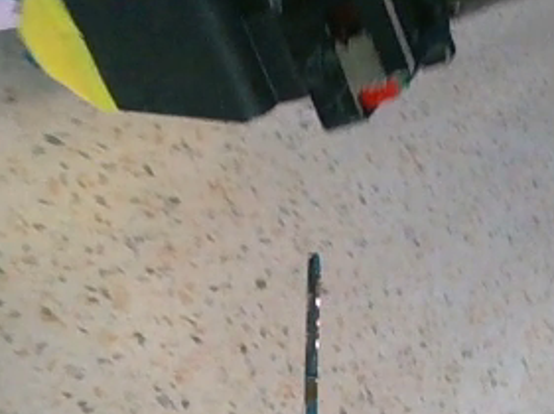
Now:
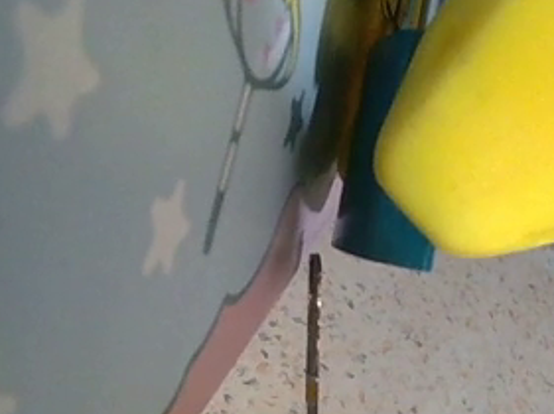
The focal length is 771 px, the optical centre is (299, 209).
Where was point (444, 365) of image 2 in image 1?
[437, 275]
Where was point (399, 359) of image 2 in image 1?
[397, 262]
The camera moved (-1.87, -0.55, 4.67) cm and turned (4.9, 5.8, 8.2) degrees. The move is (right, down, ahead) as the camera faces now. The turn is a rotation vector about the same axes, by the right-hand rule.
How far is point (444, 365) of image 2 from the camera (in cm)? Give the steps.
In image 1: (437, 275)
Lens distortion: small
Without the rotation = (437, 275) rotated by (-4.9, -5.8, -8.2) degrees = (371, 326)
Disparity in x = 371 - 444 = -73 px
Pixels from centre = 371 - 299 = 72 px
Depth = (focal length * move right - pixels from centre * move ahead) / disparity = (771 * (-1.87) - 72 * 4.67) / (-73) = (-1441.77 - 336.24) / (-73) = -1778.01 / (-73) = 24.4 cm
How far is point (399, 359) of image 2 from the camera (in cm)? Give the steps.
In image 1: (397, 262)
Lens distortion: small
Without the rotation = (397, 262) rotated by (-4.9, -5.8, -8.2) degrees = (330, 319)
Disparity in x = 330 - 399 = -69 px
Pixels from centre = 330 - 299 = 31 px
Depth = (focal length * move right - pixels from centre * move ahead) / disparity = (771 * (-1.87) - 31 * 4.67) / (-69) = (-1441.77 - 144.77) / (-69) = -1586.54 / (-69) = 23.0 cm
